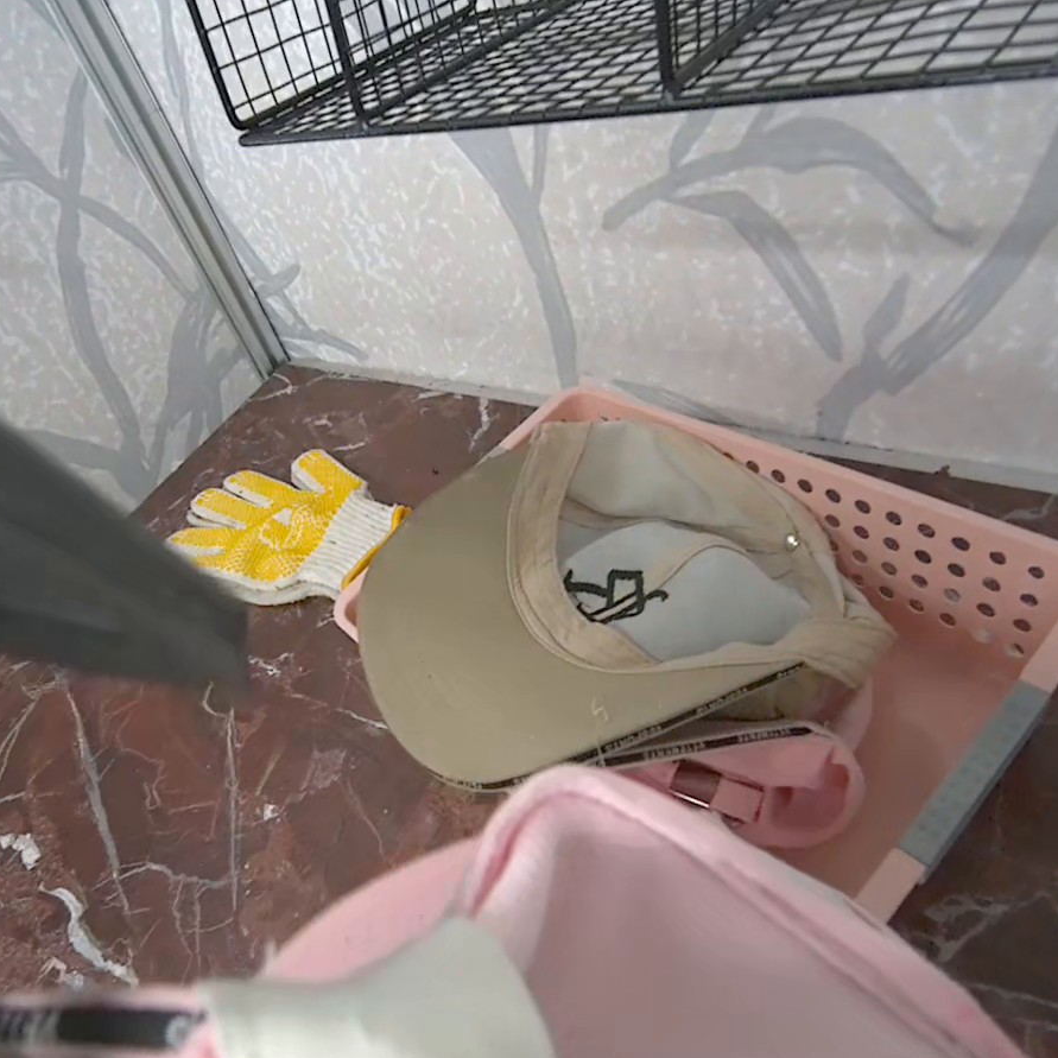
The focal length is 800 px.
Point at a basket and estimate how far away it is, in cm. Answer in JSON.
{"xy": [998, 599], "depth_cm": 35.5}
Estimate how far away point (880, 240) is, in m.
0.439
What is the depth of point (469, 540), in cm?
40.1
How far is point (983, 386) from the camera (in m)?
0.455
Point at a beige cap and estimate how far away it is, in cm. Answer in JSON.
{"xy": [506, 683], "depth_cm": 35.1}
